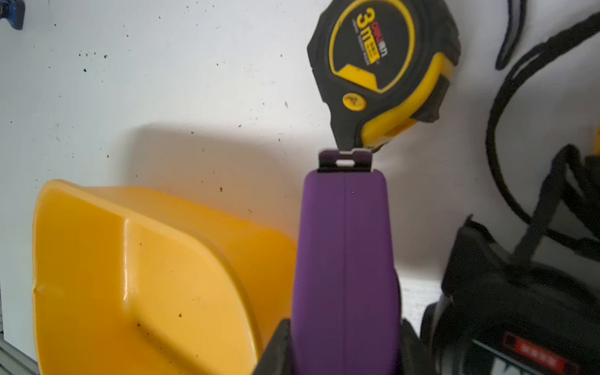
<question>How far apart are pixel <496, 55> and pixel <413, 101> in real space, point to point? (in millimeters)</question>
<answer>It's about 45 millimeters.</answer>
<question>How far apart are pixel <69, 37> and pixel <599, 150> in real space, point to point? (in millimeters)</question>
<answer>It's about 477 millimeters.</answer>
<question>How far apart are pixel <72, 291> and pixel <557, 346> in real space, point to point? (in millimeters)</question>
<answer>It's about 344 millimeters.</answer>
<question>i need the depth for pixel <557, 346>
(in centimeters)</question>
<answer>Around 8.2 centimeters.</answer>
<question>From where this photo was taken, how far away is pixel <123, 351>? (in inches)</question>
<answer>11.4 inches.</answer>
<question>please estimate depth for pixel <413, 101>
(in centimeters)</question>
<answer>The depth is 10.9 centimeters.</answer>
